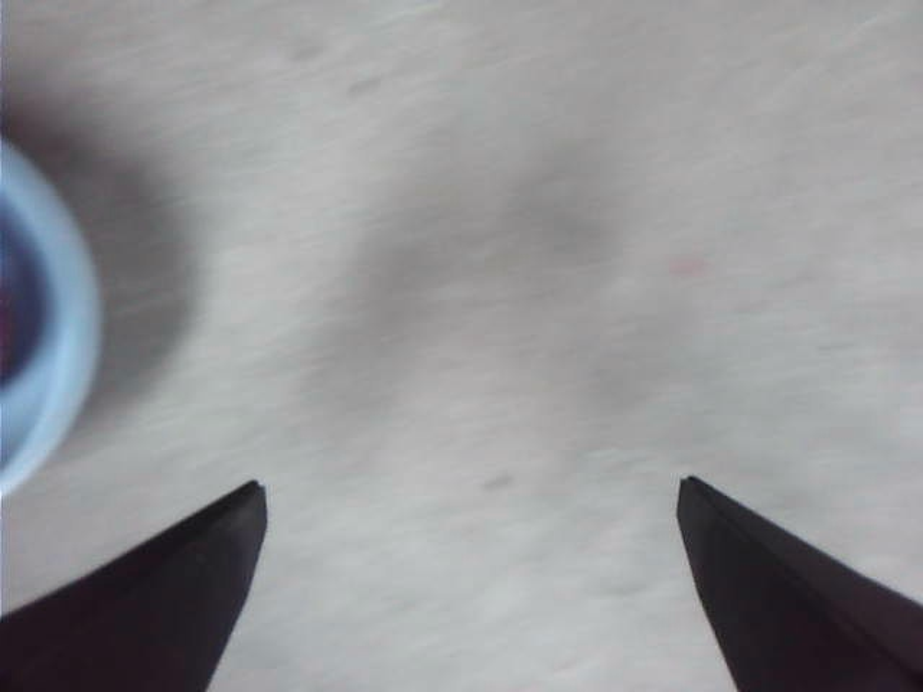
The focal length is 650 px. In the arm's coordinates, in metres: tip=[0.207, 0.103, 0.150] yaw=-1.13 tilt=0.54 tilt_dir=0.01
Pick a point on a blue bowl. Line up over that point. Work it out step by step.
Blue bowl: at (49, 289)
Spot straight below the gripper: (388, 456)
Error right in the picture: about -0.110 m
Error up in the picture: about 0.053 m
Picture right, in the arm's axes = (cos(yaw), sin(yaw)) = (cos(-1.13), sin(-1.13)) = (0.427, -0.904)
Picture up, in the arm's axes = (-sin(yaw), cos(yaw)) = (0.904, 0.427)
Move = error right * picture right + error up * picture up = -0.110 * (0.427, -0.904) + 0.053 * (0.904, 0.427) = (0.001, 0.122) m
Goal = tip + move = (0.207, 0.103) + (0.001, 0.122) = (0.208, 0.225) m
Length of the move = sqrt(0.001^2 + 0.122^2) = 0.122 m
Lined up before the move (within 0.02 m)? 0.122 >= 0.02, so no
